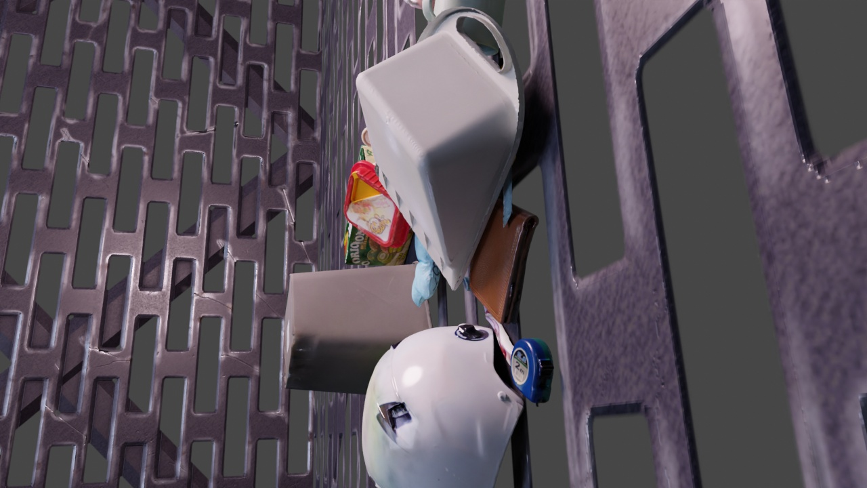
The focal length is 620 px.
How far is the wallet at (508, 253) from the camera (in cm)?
67.7
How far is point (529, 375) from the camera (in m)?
0.58
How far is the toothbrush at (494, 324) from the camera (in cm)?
71.7
